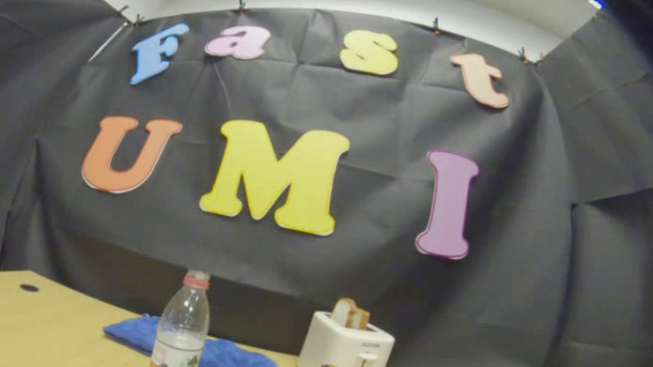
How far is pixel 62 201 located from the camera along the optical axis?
2.393 feet

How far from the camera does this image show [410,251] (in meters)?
0.713

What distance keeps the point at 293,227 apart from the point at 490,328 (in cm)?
62.3

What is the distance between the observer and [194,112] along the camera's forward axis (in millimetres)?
904

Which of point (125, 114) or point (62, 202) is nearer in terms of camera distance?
point (62, 202)

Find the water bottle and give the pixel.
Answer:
(180, 345)

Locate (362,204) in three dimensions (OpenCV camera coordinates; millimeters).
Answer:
(91, 56, 758)

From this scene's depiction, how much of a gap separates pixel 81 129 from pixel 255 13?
0.933 meters

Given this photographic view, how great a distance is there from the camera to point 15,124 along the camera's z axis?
69.3 centimetres

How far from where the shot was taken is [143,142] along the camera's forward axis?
0.849m

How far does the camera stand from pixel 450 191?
0.759 metres

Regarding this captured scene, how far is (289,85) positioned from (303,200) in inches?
17.55

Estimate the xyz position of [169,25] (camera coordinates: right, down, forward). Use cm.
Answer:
(-67.4, -93.7, 114.9)

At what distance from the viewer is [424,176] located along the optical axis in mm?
782

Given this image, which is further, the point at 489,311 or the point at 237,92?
the point at 237,92

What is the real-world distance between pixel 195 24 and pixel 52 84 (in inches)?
28.51

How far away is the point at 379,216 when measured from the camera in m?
0.743

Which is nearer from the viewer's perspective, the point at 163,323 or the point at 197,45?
the point at 163,323
